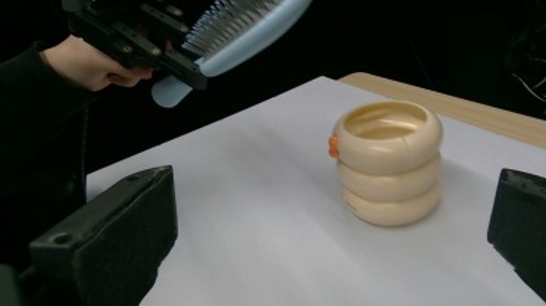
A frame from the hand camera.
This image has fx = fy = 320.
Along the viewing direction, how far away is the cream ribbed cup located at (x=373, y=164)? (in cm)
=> 27.8 cm
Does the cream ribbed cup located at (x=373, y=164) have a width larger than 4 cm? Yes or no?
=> yes
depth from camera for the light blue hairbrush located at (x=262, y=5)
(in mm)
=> 213 mm
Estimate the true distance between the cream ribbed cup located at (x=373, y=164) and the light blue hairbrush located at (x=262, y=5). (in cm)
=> 15.5 cm
